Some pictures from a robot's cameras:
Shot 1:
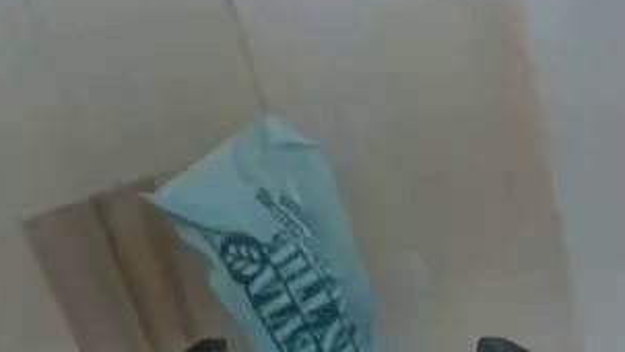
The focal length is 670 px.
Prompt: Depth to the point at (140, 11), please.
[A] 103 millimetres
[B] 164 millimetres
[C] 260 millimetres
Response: [A] 103 millimetres

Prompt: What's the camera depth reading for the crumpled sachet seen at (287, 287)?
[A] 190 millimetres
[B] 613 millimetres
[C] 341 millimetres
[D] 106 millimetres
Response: [D] 106 millimetres

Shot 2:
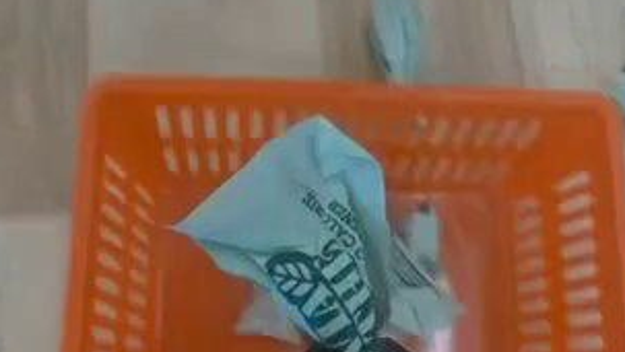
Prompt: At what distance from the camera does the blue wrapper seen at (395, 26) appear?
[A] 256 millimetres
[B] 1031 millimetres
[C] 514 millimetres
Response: [A] 256 millimetres

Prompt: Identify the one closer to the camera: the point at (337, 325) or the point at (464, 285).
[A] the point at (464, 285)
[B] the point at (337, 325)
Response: [B] the point at (337, 325)

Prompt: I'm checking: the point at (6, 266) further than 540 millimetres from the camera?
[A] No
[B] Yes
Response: [A] No

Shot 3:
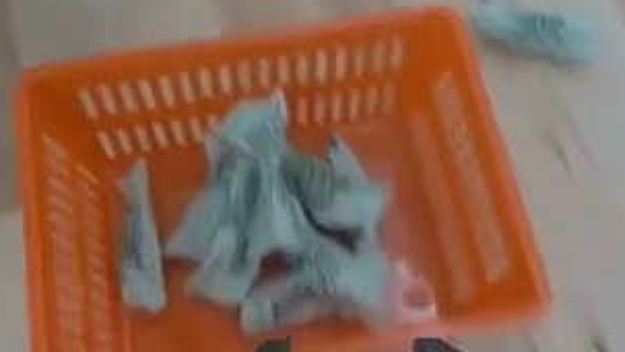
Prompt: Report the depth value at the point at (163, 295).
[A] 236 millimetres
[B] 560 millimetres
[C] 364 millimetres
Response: [A] 236 millimetres

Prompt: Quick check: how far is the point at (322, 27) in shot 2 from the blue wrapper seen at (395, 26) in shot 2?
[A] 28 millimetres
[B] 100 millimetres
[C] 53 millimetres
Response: [A] 28 millimetres

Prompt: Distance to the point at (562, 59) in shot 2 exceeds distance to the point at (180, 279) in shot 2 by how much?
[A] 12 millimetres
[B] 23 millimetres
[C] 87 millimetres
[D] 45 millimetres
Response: [D] 45 millimetres

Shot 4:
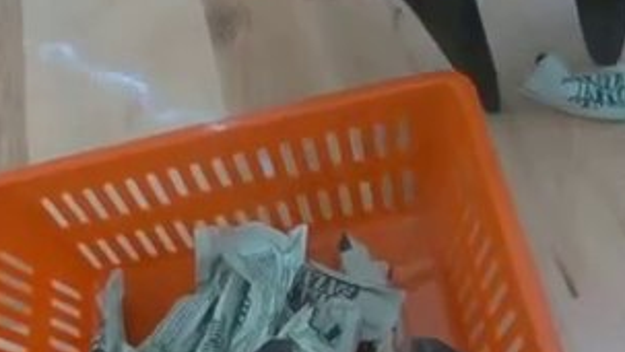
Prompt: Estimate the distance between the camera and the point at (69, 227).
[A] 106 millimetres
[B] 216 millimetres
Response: [B] 216 millimetres

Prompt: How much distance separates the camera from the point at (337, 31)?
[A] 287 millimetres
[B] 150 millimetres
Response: [A] 287 millimetres

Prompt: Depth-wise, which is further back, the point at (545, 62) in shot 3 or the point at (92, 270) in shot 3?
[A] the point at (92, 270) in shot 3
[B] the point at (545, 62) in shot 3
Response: [B] the point at (545, 62) in shot 3

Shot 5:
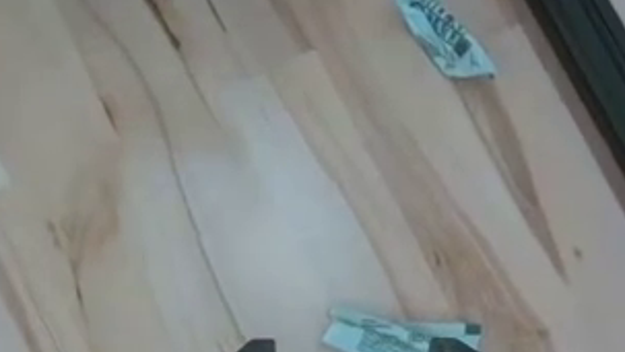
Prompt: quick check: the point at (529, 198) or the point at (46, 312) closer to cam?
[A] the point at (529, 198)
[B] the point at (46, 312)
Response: [B] the point at (46, 312)

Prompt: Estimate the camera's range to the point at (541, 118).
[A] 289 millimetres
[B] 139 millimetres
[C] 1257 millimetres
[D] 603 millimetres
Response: [A] 289 millimetres

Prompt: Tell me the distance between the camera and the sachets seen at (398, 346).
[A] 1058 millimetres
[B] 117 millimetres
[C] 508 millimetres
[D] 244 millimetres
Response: [D] 244 millimetres

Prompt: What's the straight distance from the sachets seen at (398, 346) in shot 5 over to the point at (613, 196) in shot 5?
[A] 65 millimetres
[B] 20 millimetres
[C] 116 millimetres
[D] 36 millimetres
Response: [C] 116 millimetres

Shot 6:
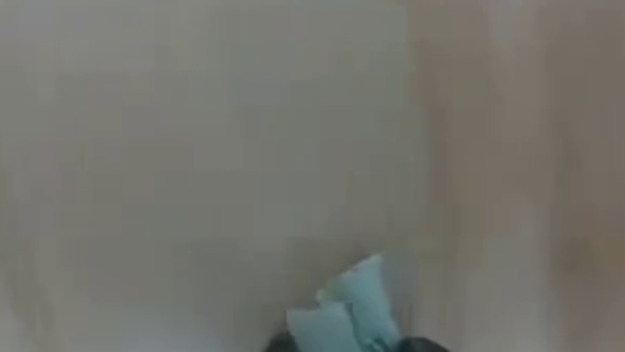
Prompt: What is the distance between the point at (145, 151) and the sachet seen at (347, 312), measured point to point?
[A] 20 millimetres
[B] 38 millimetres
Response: [B] 38 millimetres

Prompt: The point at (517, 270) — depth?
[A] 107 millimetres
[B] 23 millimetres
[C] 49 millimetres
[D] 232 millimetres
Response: [A] 107 millimetres

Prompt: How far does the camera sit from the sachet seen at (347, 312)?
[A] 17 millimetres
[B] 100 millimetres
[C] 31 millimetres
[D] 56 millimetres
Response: [B] 100 millimetres

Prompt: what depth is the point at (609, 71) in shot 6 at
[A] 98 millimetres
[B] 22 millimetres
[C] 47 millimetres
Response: [A] 98 millimetres

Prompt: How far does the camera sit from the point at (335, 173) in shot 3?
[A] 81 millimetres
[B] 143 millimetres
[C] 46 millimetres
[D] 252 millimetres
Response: [D] 252 millimetres

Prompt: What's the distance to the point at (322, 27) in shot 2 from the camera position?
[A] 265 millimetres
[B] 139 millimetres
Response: [A] 265 millimetres

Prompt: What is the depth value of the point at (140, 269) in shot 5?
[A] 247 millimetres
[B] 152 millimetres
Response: [A] 247 millimetres

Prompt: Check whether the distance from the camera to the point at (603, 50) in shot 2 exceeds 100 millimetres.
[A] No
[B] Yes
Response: [B] Yes

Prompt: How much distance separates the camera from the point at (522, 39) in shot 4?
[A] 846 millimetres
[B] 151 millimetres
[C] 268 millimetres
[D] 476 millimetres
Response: [C] 268 millimetres

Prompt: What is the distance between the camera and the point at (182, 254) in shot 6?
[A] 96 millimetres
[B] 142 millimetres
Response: [A] 96 millimetres

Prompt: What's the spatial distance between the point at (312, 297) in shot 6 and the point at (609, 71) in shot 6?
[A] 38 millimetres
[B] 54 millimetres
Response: [B] 54 millimetres

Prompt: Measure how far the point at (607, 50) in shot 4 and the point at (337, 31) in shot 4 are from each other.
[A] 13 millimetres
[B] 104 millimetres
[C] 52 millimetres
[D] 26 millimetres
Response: [B] 104 millimetres

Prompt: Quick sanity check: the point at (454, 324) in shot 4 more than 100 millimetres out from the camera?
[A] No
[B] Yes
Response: [B] Yes

